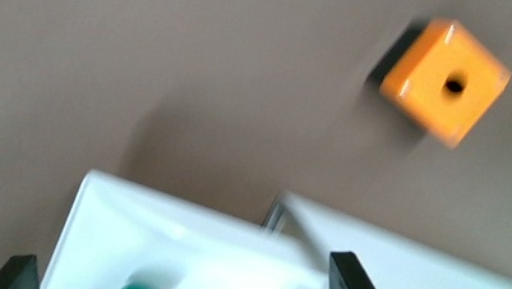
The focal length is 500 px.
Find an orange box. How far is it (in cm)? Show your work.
Pixel: (444, 81)
Edges: (407, 47), (484, 113)
Span in pixels = √((484 − 407)² + (113 − 47)²) = 101 px
Actual span ≈ 8.6 cm
Depth = focal length × actual span ÷ span in pixels = 500 × 8.6 ÷ 101 = 42.6 cm
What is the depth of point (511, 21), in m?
0.482
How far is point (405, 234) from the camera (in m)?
0.511
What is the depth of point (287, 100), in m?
0.464
